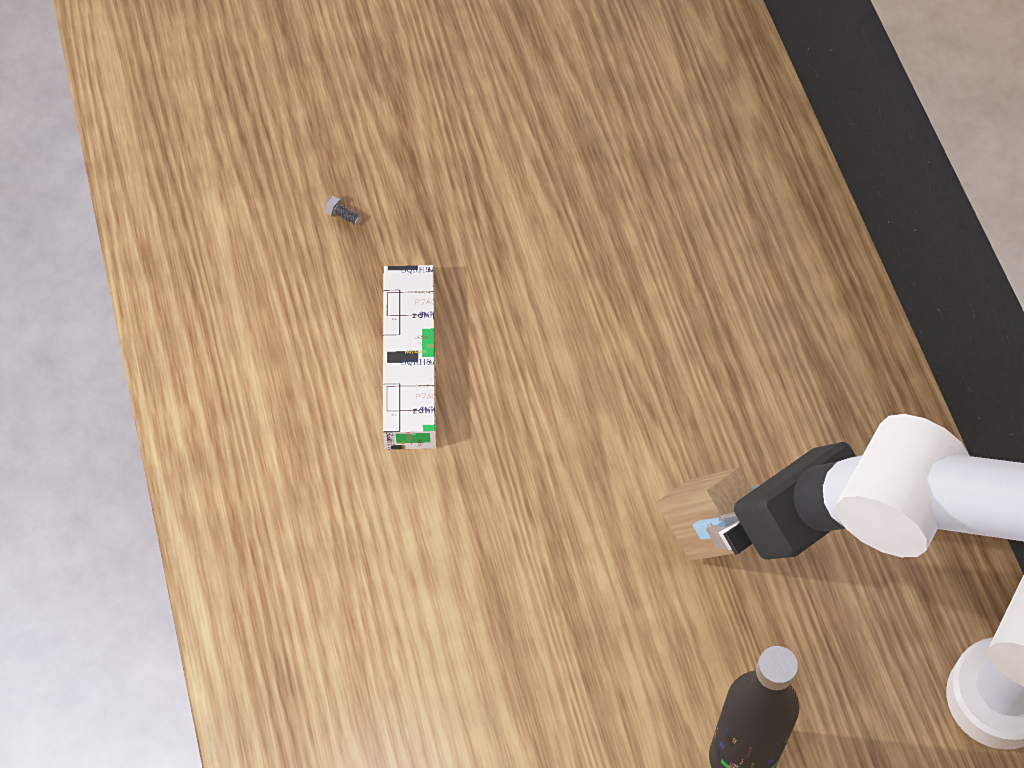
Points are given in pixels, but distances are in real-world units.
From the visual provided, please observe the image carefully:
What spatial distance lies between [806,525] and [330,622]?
0.465 meters

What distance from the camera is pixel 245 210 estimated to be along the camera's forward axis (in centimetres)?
185.9

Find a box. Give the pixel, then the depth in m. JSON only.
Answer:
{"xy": [409, 358], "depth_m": 1.728}

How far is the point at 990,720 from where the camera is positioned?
1553mm

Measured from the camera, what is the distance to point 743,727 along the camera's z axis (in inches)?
56.51

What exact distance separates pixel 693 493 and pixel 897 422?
0.985 ft

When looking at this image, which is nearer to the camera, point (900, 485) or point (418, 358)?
point (900, 485)

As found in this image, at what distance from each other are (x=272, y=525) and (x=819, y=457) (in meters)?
0.537

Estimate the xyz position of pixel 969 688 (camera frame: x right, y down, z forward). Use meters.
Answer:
(0.405, 0.269, 1.567)

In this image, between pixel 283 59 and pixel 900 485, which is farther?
pixel 283 59

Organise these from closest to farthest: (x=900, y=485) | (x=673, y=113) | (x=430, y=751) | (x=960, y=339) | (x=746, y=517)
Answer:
(x=900, y=485), (x=746, y=517), (x=430, y=751), (x=960, y=339), (x=673, y=113)

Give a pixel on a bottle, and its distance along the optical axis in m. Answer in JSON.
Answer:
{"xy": [757, 714], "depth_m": 1.418}

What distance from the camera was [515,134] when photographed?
1.910 meters

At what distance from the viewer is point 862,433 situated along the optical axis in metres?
1.732

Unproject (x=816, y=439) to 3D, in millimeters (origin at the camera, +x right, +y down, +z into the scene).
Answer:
(297, 54, 1729)

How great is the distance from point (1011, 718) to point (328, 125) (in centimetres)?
92.9

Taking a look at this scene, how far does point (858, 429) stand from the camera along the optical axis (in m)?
1.735

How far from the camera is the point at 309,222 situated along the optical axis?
185.2 cm

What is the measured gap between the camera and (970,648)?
1588 millimetres
